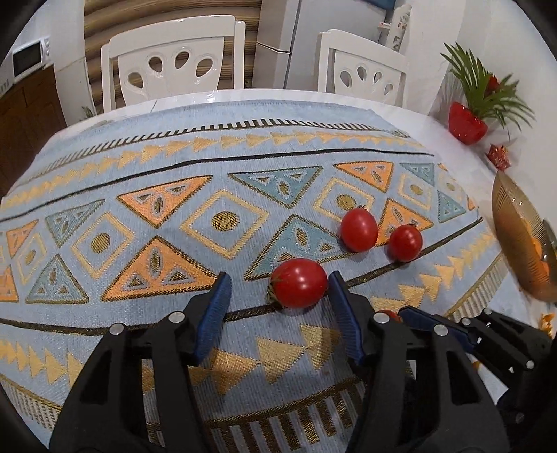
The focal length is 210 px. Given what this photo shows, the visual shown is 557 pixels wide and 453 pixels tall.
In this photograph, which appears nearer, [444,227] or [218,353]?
[218,353]

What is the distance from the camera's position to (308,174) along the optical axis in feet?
0.617

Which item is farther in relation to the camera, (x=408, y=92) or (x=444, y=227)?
(x=408, y=92)

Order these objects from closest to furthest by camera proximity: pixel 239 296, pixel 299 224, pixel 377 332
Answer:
pixel 377 332 < pixel 239 296 < pixel 299 224

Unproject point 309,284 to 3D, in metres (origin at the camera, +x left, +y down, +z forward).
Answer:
(-0.016, 0.032, 0.108)

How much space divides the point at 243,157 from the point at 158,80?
1.372ft

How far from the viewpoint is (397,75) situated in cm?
49.9

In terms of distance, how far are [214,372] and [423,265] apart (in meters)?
0.172

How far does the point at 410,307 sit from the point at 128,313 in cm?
17.6

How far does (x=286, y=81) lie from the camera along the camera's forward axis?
34.49 inches

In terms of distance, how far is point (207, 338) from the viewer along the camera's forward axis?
75mm

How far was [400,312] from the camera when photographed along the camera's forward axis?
0.116m

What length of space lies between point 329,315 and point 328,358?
0.086ft

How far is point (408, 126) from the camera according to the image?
38.5cm

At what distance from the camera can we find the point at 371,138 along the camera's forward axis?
0.826 feet

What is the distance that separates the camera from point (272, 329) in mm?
110

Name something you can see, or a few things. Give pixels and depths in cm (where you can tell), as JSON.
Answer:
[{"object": "patterned cloth", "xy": [174, 167], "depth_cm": 16.8}, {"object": "tomato", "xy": [298, 283], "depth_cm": 10.7}, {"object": "amber bowl", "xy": [522, 240]}]

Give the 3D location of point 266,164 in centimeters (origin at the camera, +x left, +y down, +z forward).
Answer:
(1.0, -5.2, 18.7)
